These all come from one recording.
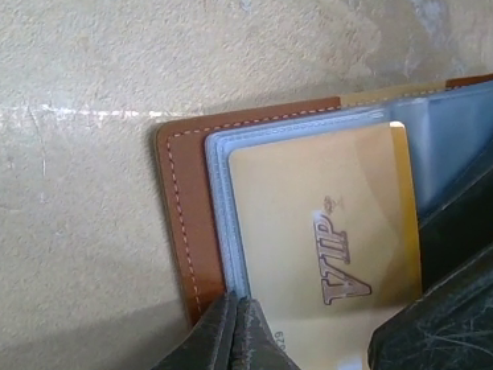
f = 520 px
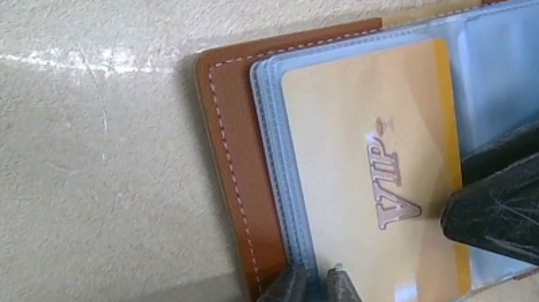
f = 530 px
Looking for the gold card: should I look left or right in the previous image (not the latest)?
right
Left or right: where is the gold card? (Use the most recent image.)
right
